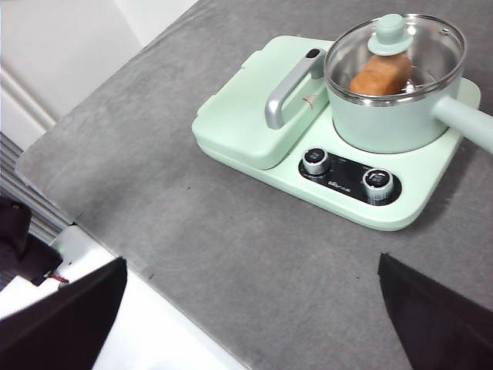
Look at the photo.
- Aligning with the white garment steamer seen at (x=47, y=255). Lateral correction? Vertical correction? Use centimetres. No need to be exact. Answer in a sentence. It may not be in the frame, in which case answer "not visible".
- not visible
